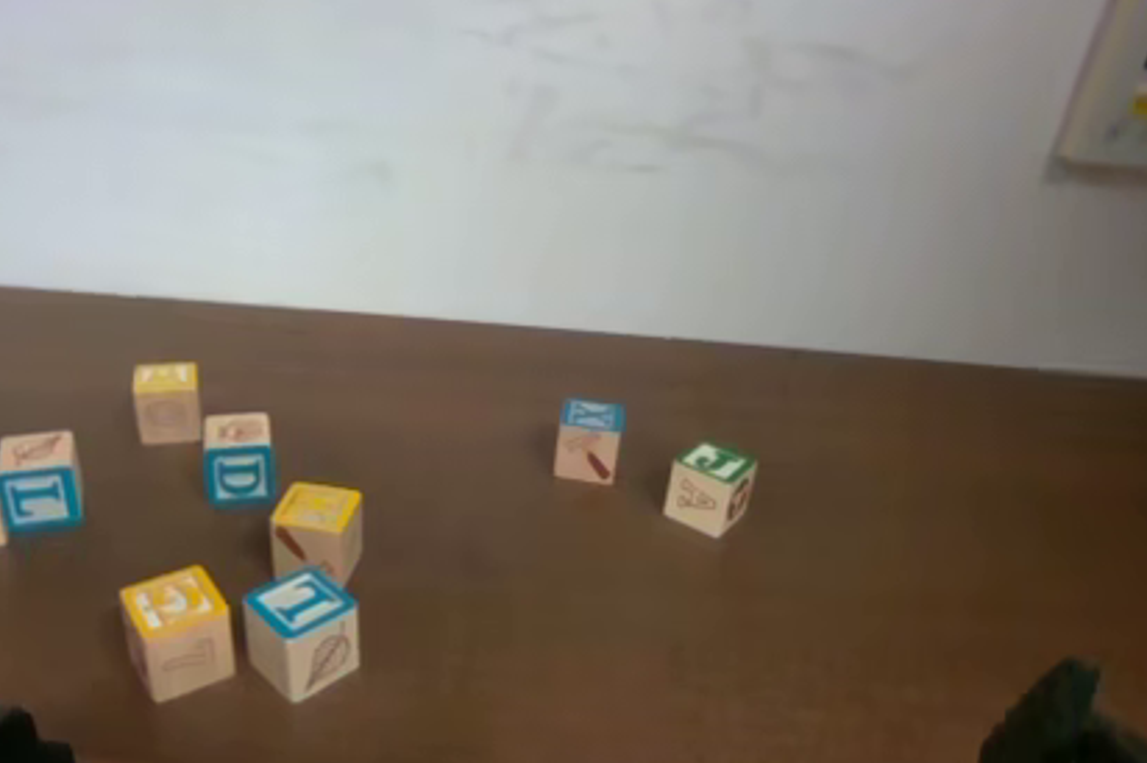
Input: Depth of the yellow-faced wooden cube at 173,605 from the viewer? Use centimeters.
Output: 31.8
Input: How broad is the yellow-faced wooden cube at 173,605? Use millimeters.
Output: 36
